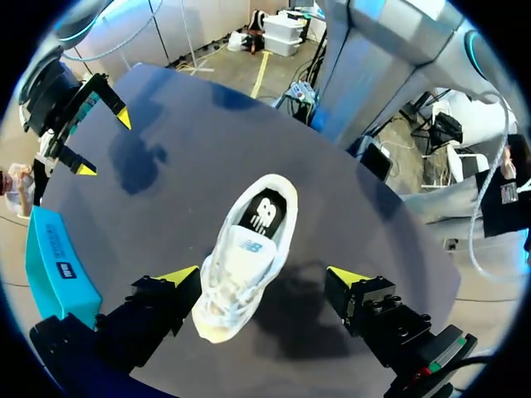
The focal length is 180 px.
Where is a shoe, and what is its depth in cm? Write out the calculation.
Position in the image: (247, 257)
Edge pixels: (215, 243), (276, 274)
Size in pixels = √((276 - 215)² + (274 - 243)²) = 68 px
Real size ≈ 8.5 cm
Depth = focal length · real size / size in pixels = 180 · 8.5 / 68 = 22.5 cm
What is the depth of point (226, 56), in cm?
152.1
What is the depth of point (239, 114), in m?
0.37
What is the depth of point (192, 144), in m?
0.35
